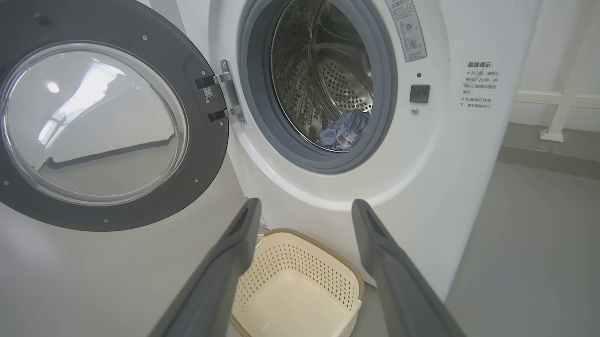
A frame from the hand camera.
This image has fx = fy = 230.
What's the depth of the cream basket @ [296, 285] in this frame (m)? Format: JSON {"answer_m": 0.622}
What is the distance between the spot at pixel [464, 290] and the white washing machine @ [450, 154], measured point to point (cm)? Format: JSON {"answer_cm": 42.5}
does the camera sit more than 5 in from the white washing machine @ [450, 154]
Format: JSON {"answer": true}
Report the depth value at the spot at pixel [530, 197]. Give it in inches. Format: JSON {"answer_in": 28.9}
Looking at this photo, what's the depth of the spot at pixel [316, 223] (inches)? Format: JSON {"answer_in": 22.2}
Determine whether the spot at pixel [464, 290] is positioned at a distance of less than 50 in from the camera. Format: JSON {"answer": true}
